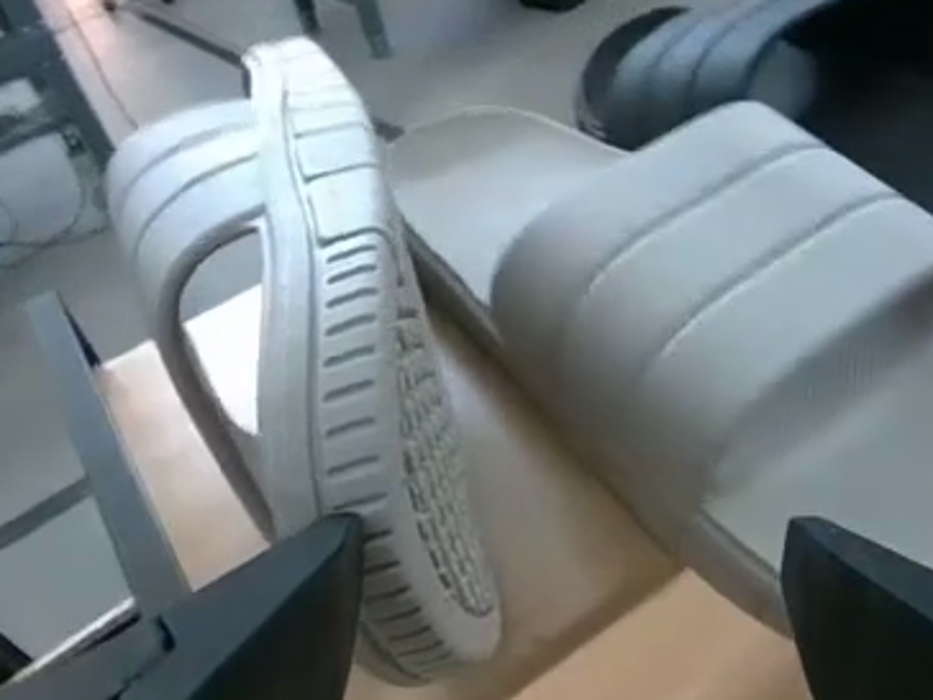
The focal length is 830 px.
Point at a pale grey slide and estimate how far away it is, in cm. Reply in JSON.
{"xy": [744, 321], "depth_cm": 17.3}
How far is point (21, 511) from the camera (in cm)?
178.3
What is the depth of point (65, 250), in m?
2.58
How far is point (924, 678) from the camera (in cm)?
7.5
